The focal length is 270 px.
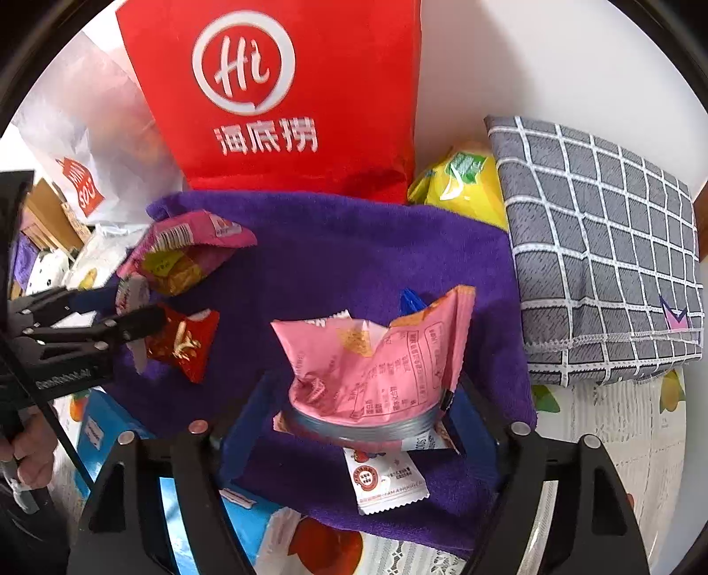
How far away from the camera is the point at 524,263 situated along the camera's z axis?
0.522 ft

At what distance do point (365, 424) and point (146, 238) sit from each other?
20.1cm

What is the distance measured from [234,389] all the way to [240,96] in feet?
0.682

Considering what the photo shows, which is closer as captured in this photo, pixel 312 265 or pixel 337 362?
pixel 337 362

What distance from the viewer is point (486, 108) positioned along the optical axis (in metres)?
0.199

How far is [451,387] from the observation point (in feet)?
0.313

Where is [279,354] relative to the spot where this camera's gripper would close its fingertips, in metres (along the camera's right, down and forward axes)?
(-0.055, -0.001, 0.048)

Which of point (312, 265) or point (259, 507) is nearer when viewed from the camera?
point (259, 507)

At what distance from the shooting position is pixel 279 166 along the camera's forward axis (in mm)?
197

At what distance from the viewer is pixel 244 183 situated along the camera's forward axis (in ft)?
0.717

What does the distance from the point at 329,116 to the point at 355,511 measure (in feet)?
0.759

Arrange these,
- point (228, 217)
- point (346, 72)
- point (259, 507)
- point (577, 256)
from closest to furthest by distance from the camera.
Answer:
point (259, 507) → point (346, 72) → point (577, 256) → point (228, 217)

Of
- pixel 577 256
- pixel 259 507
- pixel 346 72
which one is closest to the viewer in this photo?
pixel 259 507

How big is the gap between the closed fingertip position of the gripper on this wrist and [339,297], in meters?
0.078

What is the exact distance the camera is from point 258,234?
0.229 m

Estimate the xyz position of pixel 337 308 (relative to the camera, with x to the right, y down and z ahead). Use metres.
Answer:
(-0.015, 0.005, 0.190)

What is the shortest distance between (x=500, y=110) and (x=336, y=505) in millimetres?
339

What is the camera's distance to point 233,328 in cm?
18.9

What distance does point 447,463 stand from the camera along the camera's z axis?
0.128 metres

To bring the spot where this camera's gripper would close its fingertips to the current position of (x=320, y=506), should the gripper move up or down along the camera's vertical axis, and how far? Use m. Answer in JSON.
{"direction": "down", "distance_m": 0.063}

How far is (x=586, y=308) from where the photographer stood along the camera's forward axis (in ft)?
0.470

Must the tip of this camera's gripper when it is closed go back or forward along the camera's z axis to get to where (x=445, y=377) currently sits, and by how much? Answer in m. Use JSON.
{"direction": "back", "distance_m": 0.033}

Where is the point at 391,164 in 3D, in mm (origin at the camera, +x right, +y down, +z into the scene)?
(23, -100, 181)

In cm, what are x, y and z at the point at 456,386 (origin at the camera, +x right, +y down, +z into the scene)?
(3.7, 3.2, 9.5)

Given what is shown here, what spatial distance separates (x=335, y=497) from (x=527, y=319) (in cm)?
15.5

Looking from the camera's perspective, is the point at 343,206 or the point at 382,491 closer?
the point at 382,491

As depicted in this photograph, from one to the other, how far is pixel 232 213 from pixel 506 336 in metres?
0.249
